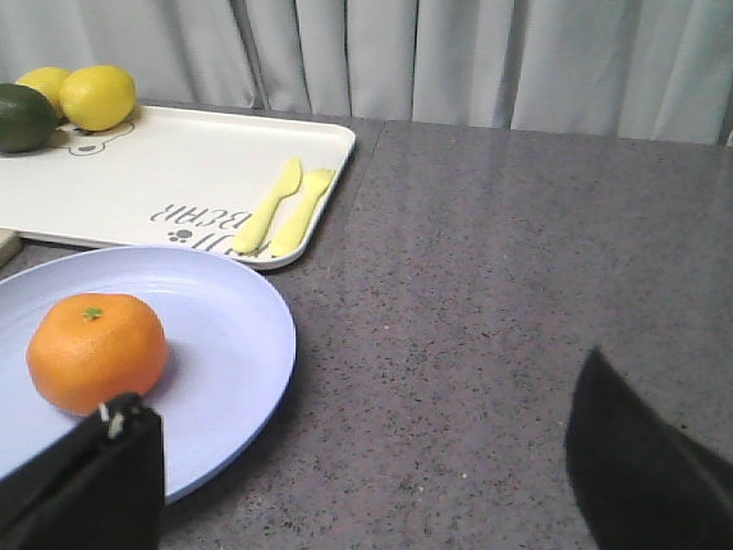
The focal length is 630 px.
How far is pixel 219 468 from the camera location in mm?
307

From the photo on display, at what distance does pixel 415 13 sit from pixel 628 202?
0.970ft

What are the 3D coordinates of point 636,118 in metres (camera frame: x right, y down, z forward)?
(0.291, -0.169, 0.690)

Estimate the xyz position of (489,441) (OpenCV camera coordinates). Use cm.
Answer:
(6.9, 9.4, 36.2)

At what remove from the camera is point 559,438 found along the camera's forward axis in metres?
0.366

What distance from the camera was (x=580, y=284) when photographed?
483mm

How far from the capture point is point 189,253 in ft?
1.478

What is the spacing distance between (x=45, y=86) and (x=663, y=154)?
2.126ft

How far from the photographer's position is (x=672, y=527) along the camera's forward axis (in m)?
0.084

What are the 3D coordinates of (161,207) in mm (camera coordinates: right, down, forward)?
(-181, -59, 552)

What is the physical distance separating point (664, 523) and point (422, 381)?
0.313 meters

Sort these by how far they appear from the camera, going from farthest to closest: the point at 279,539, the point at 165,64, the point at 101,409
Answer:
1. the point at 165,64
2. the point at 279,539
3. the point at 101,409

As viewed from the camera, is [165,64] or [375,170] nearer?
[375,170]

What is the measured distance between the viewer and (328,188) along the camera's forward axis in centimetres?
57.1

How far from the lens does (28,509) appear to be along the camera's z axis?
0.076m

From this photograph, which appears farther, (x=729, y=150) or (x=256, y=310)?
(x=729, y=150)

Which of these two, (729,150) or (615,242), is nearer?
(615,242)

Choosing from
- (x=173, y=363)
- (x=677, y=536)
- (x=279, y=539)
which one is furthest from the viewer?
(x=173, y=363)

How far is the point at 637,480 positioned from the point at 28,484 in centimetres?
8.3

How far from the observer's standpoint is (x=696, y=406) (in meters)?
0.390

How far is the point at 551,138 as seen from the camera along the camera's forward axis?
694 mm

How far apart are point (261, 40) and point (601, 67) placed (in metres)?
0.368

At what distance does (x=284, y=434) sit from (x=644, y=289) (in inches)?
11.49
